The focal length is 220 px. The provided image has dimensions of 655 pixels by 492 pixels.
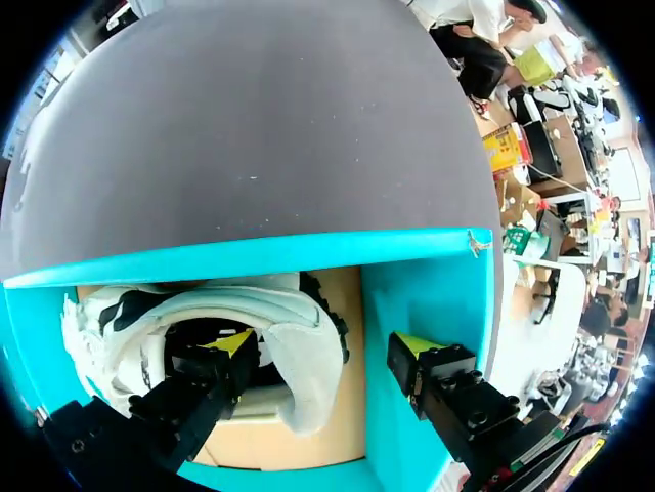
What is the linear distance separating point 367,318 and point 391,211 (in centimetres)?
10.4

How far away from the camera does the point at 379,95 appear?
20.4 centimetres

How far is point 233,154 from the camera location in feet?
0.577

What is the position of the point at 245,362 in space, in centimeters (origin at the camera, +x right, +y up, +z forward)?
(-3.6, -5.0, 8.3)

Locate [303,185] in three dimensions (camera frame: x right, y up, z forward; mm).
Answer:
(-20, 59, 188)

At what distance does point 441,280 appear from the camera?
8.4 cm

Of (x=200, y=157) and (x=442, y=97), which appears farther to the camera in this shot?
(x=442, y=97)

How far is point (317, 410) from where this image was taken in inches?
2.83

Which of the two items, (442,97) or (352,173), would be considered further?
(442,97)

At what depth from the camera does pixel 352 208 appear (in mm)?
196

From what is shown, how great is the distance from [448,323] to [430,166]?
0.650ft

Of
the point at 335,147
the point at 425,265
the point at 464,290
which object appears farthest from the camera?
the point at 335,147

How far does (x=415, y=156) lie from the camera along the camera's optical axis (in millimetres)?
211

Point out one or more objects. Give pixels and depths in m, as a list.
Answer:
- white shoe (297, 338): 0.079 m
- teal end wall (409, 287): 0.112 m

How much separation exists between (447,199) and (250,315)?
0.237 metres

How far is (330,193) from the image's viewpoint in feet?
0.631

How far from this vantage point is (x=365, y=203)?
0.199 meters

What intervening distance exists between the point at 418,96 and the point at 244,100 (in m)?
0.218
